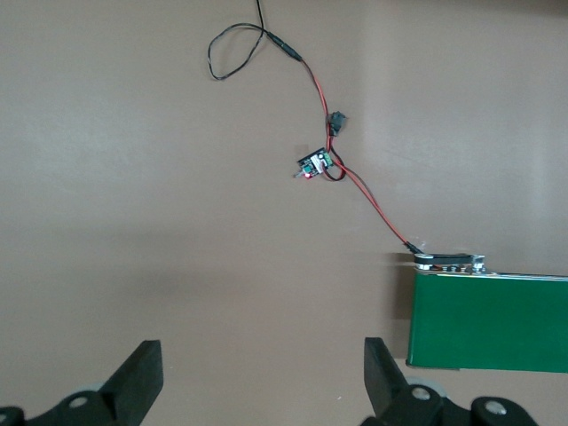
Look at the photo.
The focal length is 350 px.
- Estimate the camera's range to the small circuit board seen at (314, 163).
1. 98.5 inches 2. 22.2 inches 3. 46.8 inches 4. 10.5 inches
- 2
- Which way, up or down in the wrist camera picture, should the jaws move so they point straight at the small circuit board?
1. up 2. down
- 1
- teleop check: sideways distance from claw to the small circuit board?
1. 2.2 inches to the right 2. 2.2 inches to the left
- 1
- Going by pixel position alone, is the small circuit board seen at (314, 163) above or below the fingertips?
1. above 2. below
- 1
